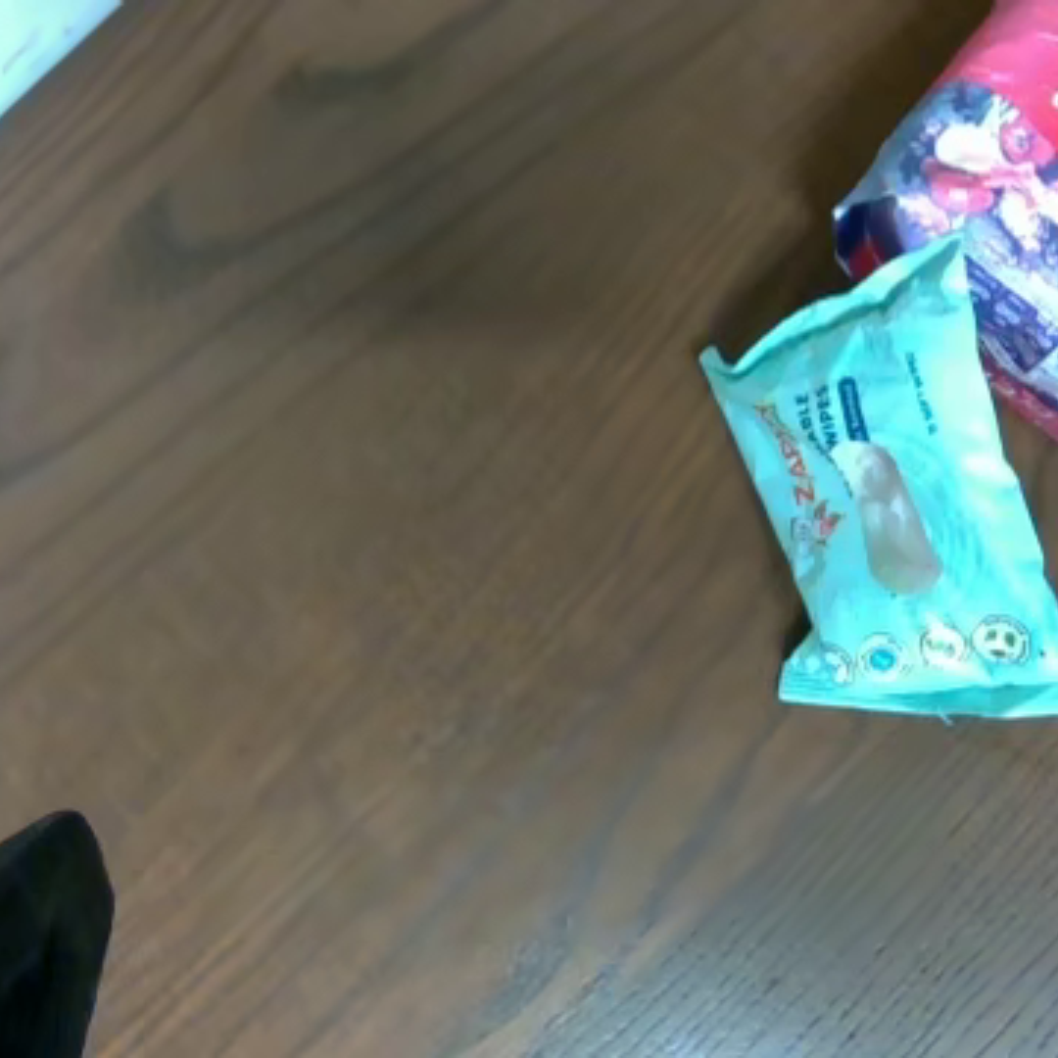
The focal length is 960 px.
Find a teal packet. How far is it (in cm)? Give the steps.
Pixel: (856, 398)
Edges: (810, 307), (958, 712)
Span in pixels = sqrt((958 - 810)^2 + (712 - 307)^2) = 431 px
True span: about 11.7 cm
Depth = focal length * true span / span in pixels = 960 * 11.7 / 431 = 26.1 cm
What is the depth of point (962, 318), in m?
0.23
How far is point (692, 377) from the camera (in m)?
0.30
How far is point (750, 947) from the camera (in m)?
0.27
